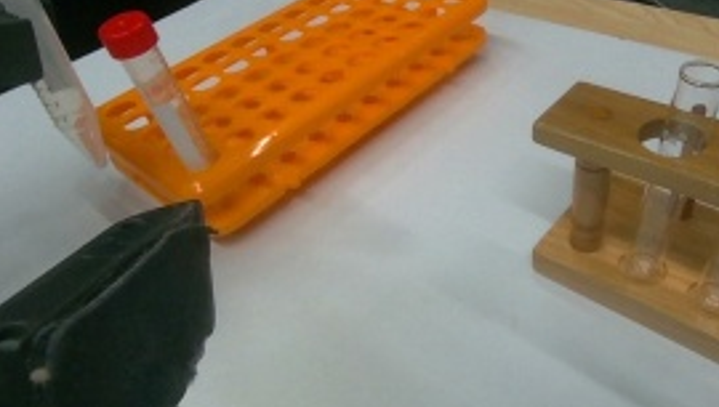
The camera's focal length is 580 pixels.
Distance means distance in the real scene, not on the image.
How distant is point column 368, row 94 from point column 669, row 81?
Best guess: 0.192 m.
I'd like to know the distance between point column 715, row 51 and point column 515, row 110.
0.174 m or so.
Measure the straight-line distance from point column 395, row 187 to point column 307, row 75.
About 0.084 m, straight-line.
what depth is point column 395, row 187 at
Roughly 0.326 m from the viewpoint.
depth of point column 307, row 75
I'd say 0.342 m.
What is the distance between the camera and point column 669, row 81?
0.345 m, roughly.
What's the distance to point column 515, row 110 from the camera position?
Close to 0.355 m.
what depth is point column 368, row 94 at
Point column 368, row 94 sits about 0.362 m away.
